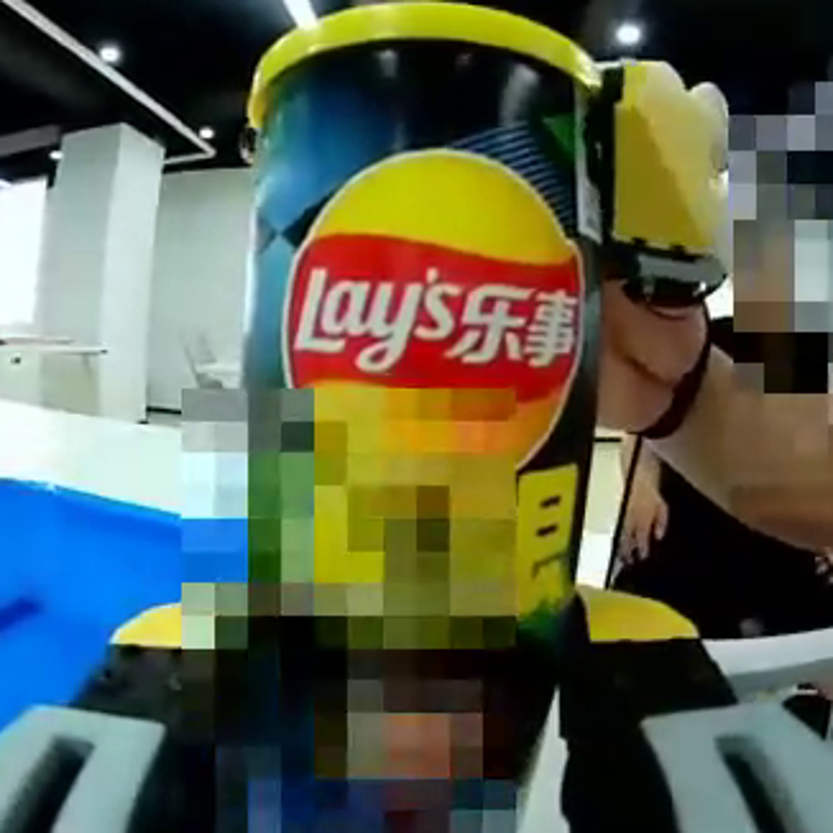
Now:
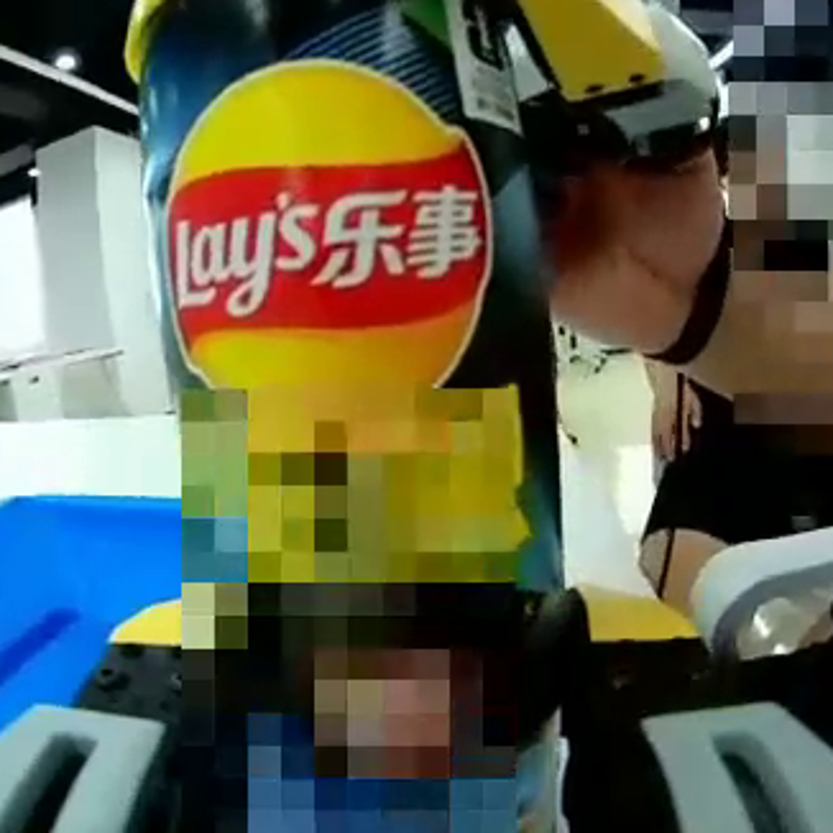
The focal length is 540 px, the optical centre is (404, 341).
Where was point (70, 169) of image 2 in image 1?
[90, 161]
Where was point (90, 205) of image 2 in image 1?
[102, 201]
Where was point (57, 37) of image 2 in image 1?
[105, 26]
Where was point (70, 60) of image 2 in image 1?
[113, 52]
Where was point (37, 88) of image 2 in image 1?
[76, 73]
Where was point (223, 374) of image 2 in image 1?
[328, 421]
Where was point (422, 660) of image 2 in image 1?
[455, 692]
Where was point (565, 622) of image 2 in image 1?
on the gripper
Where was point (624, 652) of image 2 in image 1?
on the gripper
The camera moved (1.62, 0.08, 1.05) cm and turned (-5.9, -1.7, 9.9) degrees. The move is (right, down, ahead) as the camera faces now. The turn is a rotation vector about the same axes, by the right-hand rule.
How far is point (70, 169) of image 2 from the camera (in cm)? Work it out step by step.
Match in image 1: (90, 161)
Lens distortion: too large to triangulate
Depth by eye ~ 354.4 cm
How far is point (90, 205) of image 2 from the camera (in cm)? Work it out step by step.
Match in image 1: (102, 201)
Lens distortion: too large to triangulate
Depth by eye ~ 352.9 cm
